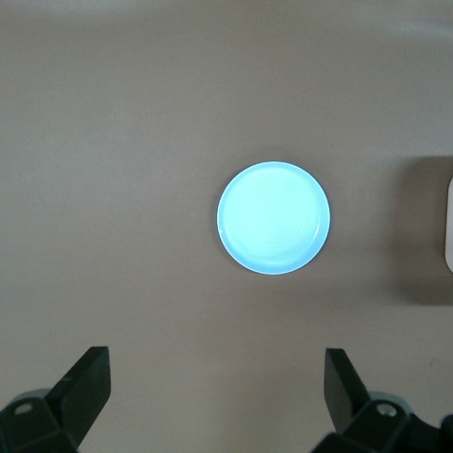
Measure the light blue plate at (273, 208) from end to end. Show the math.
Real size ≈ 18.6 cm
Edge pixels: (273, 161), (273, 274)
Size in pixels = 274 - 161 = 113 px
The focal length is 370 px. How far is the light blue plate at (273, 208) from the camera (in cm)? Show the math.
Depth = focal length · real size / size in pixels = 370 · 18.6 / 113 = 60.9 cm
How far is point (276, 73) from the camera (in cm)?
60.3
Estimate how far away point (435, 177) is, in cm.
62.1
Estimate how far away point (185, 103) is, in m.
0.605
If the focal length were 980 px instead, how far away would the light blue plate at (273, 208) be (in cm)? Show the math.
Depth = focal length · real size / size in pixels = 980 · 18.6 / 113 = 161.3 cm
